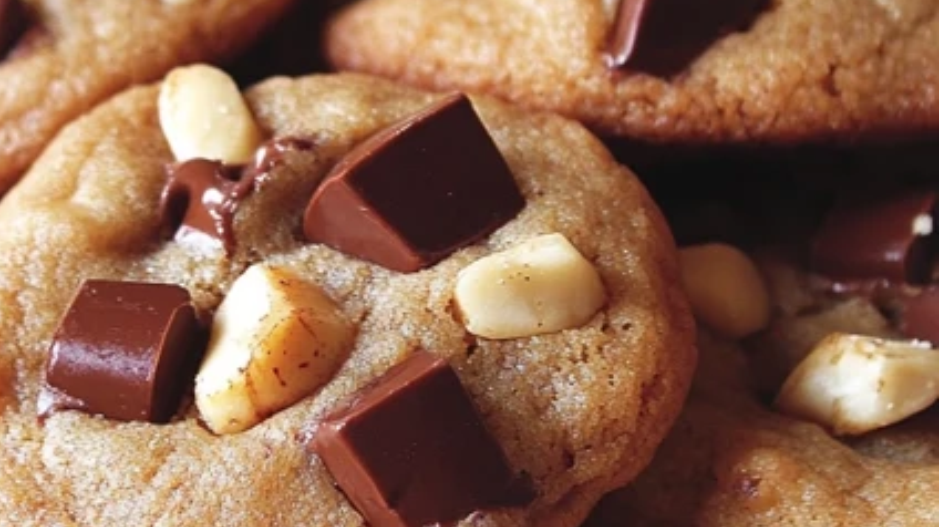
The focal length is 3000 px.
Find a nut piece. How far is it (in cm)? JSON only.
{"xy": [269, 348], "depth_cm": 26.7}
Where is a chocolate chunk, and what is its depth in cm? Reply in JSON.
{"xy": [415, 191], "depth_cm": 27.6}
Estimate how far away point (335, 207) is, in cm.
27.8
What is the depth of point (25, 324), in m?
0.280
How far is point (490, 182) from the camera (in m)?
0.279
